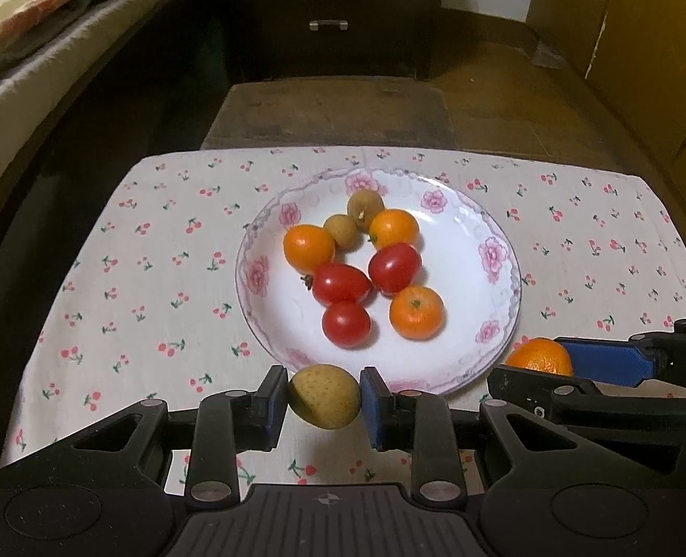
the tan longan at (325, 396) depth value (m): 0.143
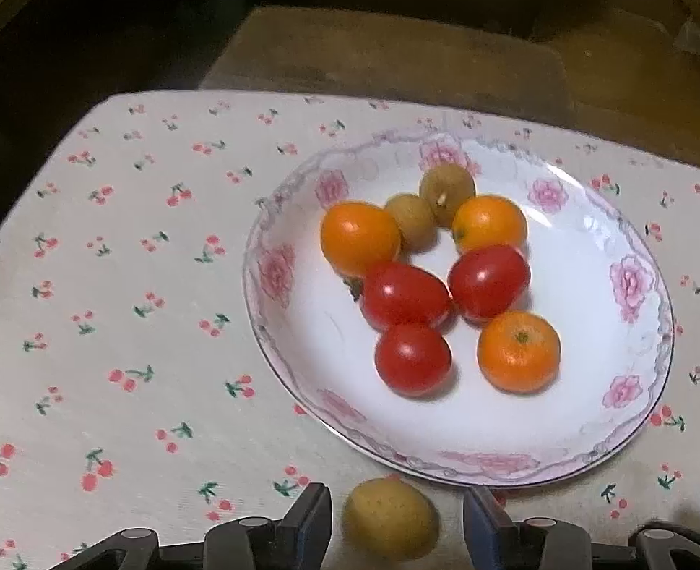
the white floral plate at (636, 289) depth value (m): 0.229
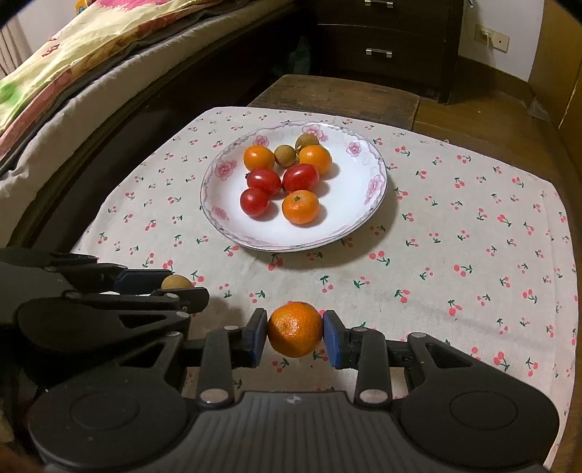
the white flowered plate at (338, 215) depth value (m): 0.253
